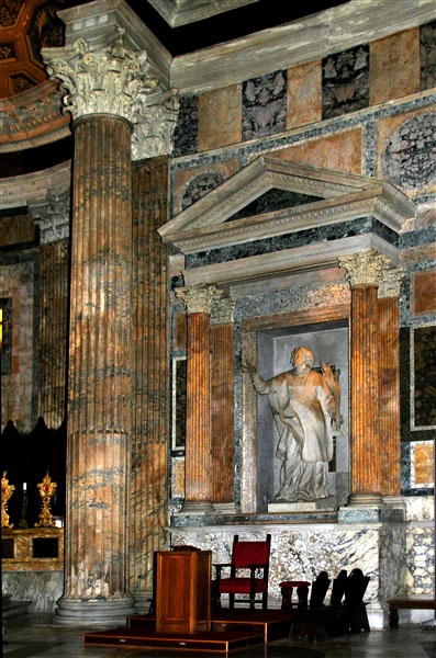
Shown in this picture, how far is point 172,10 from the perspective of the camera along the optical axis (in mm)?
15562

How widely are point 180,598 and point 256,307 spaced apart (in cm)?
571

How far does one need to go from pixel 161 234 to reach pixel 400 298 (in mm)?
4113

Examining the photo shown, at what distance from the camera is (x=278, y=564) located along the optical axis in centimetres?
1298

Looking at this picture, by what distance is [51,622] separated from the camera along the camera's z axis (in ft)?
42.5

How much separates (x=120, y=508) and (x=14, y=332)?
7.32 meters

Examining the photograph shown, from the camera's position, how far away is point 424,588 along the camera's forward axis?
40.7ft

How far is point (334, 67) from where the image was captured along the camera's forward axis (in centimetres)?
1441

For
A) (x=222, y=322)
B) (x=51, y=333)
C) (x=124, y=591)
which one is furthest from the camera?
(x=51, y=333)

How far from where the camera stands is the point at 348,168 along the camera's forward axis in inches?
548

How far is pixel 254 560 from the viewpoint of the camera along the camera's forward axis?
1222 centimetres

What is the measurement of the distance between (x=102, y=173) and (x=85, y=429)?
12.6 feet

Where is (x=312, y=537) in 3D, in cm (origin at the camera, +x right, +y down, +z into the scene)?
(132, 292, 1270)

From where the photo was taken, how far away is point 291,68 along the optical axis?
48.7 ft

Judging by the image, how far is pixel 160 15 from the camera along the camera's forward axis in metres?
15.3

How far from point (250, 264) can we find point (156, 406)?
9.35 feet

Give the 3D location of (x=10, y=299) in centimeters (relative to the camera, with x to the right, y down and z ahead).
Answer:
(-434, -61, 1898)

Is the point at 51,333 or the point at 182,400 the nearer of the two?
the point at 182,400

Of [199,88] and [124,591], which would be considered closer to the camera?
[124,591]

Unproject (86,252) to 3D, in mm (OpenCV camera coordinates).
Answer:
(-1929, -1117, 13305)

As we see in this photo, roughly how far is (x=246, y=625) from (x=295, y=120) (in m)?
7.97

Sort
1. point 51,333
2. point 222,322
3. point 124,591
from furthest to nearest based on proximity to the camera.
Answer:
point 51,333, point 222,322, point 124,591
